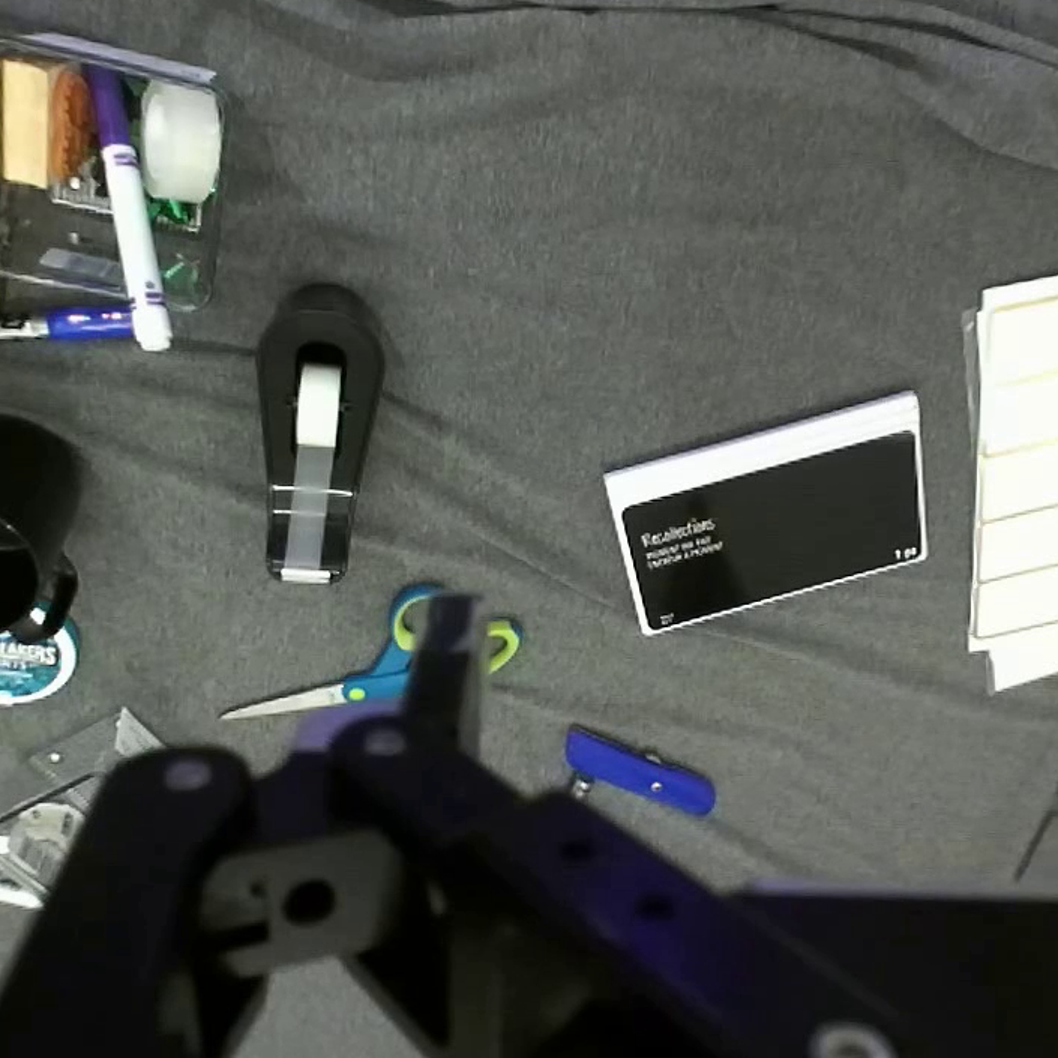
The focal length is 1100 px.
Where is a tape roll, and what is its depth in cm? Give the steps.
Position in the image: (176, 107)
Edges: (180, 86), (180, 201)
Size in pixels = 201 - 86 = 115 px
Actual size ≈ 4.9 cm
Depth = focal length · actual size / size in pixels = 1100 · 4.9 / 115 = 46.9 cm
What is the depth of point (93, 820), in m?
0.101
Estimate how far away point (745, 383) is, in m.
0.652
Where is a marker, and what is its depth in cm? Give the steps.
Position in the image: (110, 107)
Edges: (101, 66), (156, 349)
Size in pixels = √((156 - 101)² + (349 - 66)²) = 288 px
Actual size ≈ 13.2 cm
Depth = focal length · actual size / size in pixels = 1100 · 13.2 / 288 = 50.4 cm
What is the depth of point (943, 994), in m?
0.085
